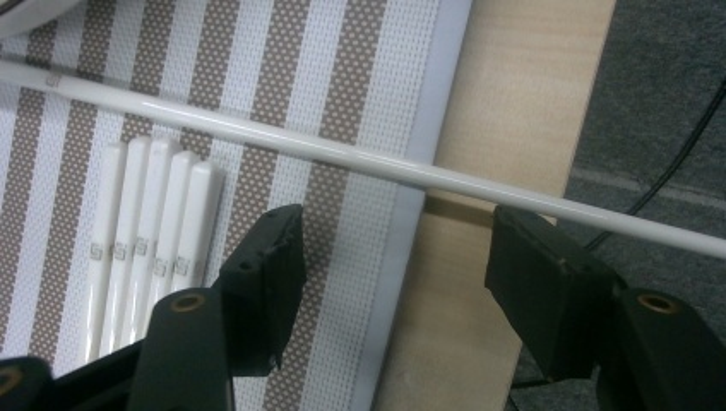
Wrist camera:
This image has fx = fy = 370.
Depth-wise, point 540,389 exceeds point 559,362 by 638 mm.
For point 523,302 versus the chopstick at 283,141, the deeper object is the chopstick at 283,141.
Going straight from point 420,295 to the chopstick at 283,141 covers 66 mm.
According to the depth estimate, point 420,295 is 123 mm from the camera.
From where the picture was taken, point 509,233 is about 84 mm away.
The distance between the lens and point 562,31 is 113 mm.
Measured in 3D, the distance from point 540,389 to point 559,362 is 776 mm.
